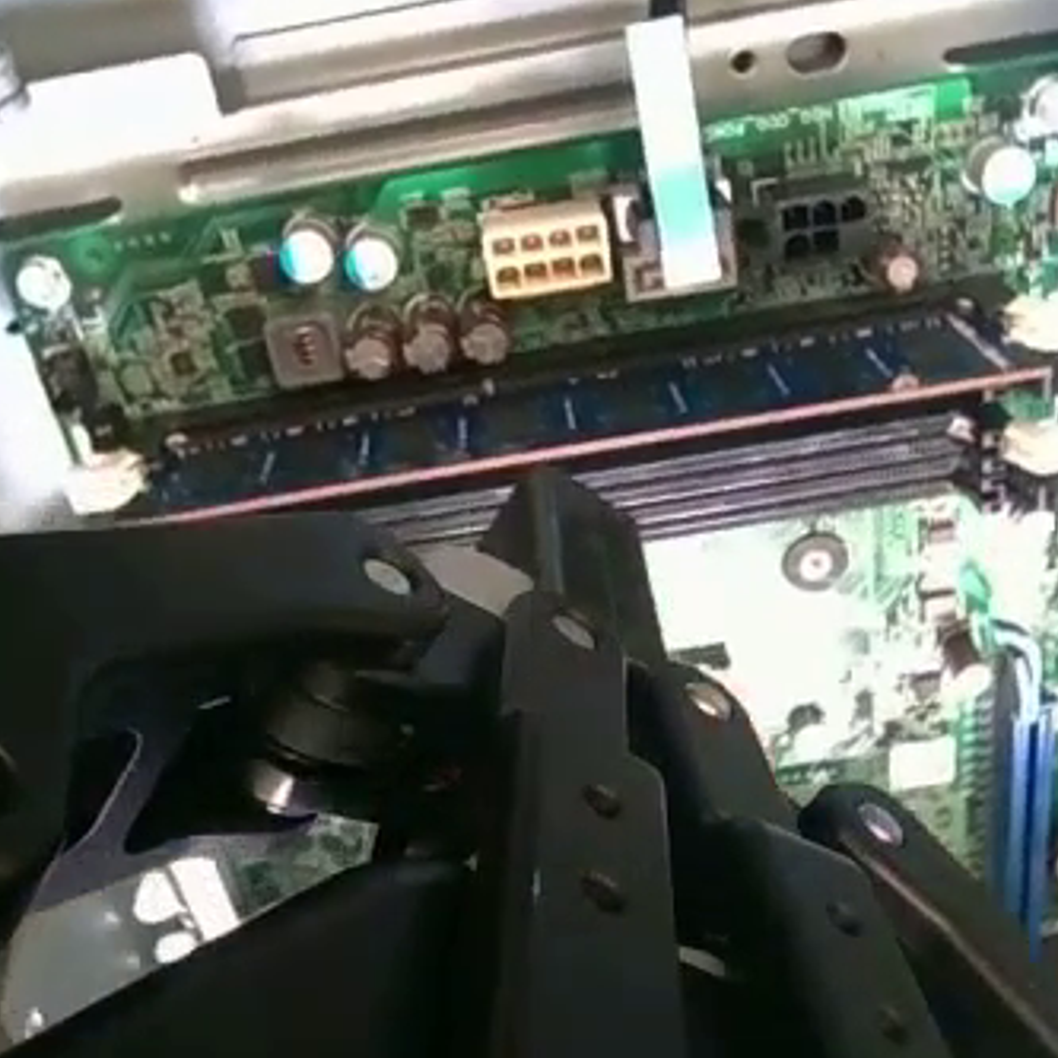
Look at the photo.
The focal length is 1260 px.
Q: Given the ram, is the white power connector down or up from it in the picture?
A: Up
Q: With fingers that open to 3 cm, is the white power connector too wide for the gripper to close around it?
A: No
